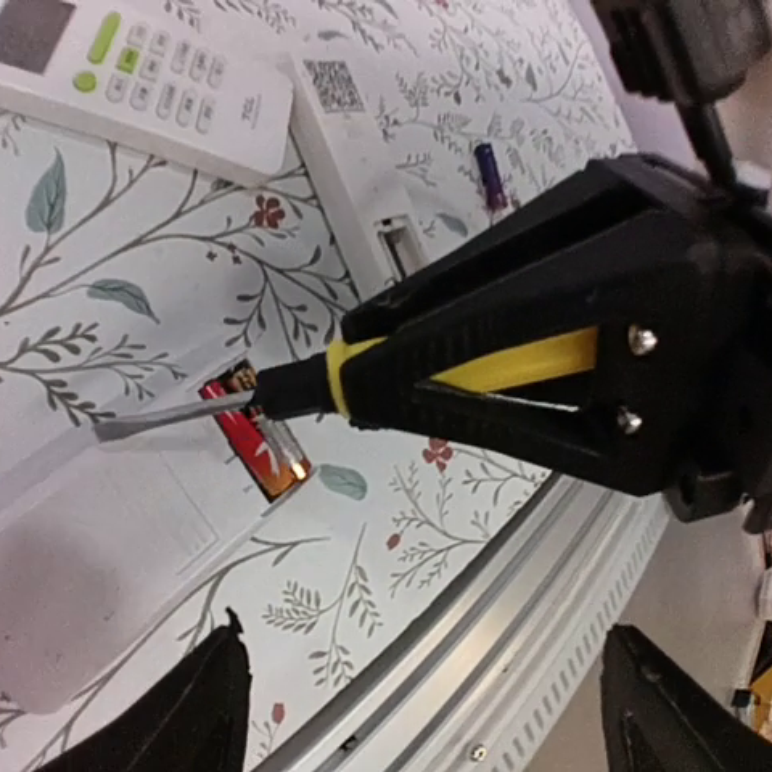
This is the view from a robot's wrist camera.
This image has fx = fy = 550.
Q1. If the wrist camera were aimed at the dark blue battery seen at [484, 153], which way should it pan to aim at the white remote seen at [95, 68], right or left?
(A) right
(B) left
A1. B

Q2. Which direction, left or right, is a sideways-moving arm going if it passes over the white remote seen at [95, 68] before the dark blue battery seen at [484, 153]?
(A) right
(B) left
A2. A

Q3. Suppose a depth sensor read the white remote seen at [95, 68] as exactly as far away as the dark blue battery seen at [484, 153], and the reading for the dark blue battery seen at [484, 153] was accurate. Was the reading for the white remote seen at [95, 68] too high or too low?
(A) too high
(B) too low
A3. A

